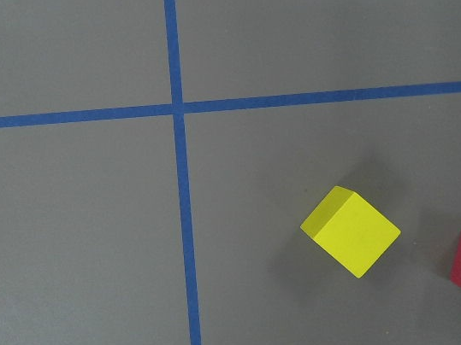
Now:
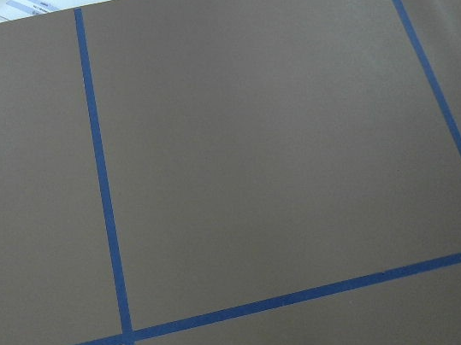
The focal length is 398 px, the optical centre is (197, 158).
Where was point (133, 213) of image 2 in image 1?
out of view
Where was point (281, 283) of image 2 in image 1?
[357, 75]
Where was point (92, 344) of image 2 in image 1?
[138, 110]
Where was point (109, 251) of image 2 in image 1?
[165, 12]
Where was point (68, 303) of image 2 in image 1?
[114, 64]
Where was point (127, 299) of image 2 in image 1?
[180, 68]
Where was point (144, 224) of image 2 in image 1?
out of view
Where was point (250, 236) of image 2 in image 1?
[331, 18]
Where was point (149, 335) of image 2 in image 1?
[200, 109]
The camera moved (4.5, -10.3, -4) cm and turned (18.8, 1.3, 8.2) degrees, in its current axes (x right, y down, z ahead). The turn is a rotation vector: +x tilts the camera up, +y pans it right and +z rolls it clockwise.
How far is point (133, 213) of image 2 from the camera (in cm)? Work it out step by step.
Match in image 1: out of view, so can't triangulate
Estimated depth ≈ 43.6 cm
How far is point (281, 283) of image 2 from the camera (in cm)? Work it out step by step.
Match in image 1: (357, 75)
Lens distortion: small
Without the rotation = (357, 75) rotated by (-18.8, -1.3, -8.2) degrees = (339, 186)
Disparity in y = 186 - 283 = -97 px
Pixels from centre = 186 - 158 = 28 px
Depth = (focal length × move down - pixels from centre × move ahead) / disparity = (398 × (-10.3) - 28 × (-4)) / (-97) = (-4099.4 - (-112)) / (-97) = -3987.4 / (-97) = 41.1 cm
